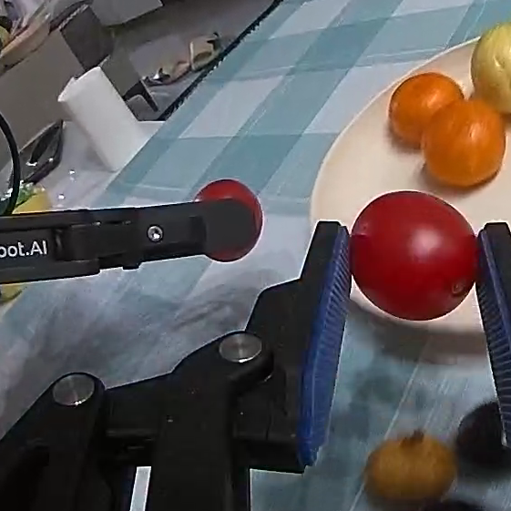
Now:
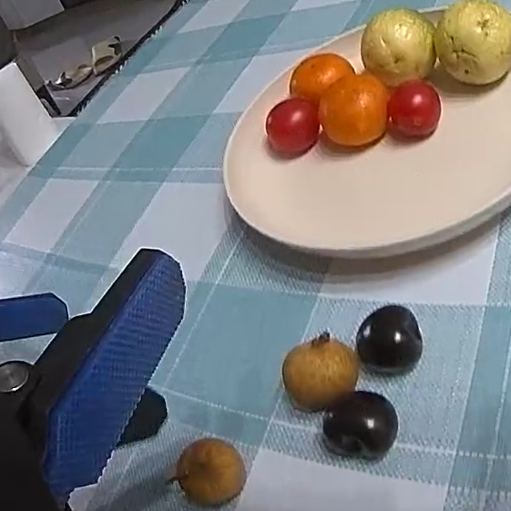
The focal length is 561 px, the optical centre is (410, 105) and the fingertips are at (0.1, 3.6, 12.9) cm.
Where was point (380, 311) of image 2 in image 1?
[482, 409]
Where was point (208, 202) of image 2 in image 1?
[294, 240]
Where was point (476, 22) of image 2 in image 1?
out of view
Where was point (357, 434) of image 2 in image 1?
out of view
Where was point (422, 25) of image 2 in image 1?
out of view
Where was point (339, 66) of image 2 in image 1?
[446, 88]
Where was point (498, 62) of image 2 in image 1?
out of view
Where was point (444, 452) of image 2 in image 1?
out of view
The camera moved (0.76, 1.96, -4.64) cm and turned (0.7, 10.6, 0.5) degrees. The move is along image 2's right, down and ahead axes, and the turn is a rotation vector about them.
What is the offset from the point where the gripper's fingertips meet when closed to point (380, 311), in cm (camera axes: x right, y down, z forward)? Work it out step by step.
In image 1: (482, 409)
Lens distortion: too large to triangulate
Depth by eye: about 20.9 cm
Right of the camera: about -1.2 cm
Down from the camera: about 8.0 cm
From the fingertips = (right, down, depth) - fingertips = (-1.2, 8.0, 20.9) - (0.1, 3.6, 12.9) = (-1.3, 4.4, 8.0) cm
Between the fingers? no
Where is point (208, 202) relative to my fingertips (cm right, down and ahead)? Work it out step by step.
In image 1: (294, 240)
Lens distortion: large, but it has little effect on this depth
Corrected for the turn = (294, 240) rotated by (-0.7, -10.6, -0.5) degrees = (181, 257)
Disparity in y = 257 - 202 = 55 px
Pixels from centre = 257 - 105 = 152 px
Depth = (focal length * move down - pixels from centre * move ahead) / disparity = (561 * 1.96 - 152 * (-4.64)) / 55 = (1099.56 - (-705.28)) / 55 = 1804.84 / 55 = 32.8 cm
Right of the camera: about -12.5 cm
Down from the camera: about 6.0 cm
From the fingertips = (right, down, depth) - fingertips = (-12.5, 6.0, 32.8) - (0.1, 3.6, 12.9) = (-12.6, 2.4, 19.9) cm
Between the fingers? no
